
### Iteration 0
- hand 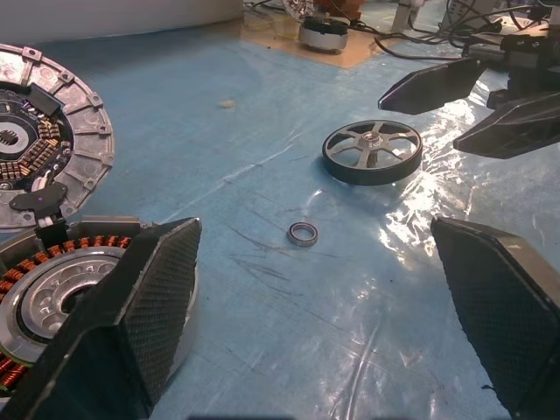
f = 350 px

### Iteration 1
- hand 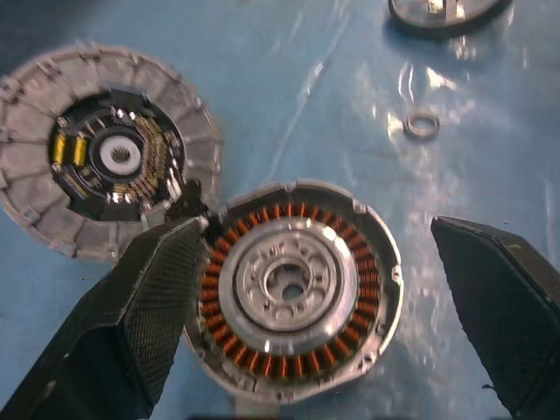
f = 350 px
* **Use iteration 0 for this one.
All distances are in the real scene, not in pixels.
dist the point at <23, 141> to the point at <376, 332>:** 20.2 cm
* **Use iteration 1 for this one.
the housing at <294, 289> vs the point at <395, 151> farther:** the point at <395, 151>
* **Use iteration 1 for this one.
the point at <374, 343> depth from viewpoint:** 12.5 cm
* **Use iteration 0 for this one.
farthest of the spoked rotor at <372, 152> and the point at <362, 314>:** the spoked rotor at <372, 152>
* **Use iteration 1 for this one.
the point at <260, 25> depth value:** 28.2 cm
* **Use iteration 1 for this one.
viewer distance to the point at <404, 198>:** 18.1 cm
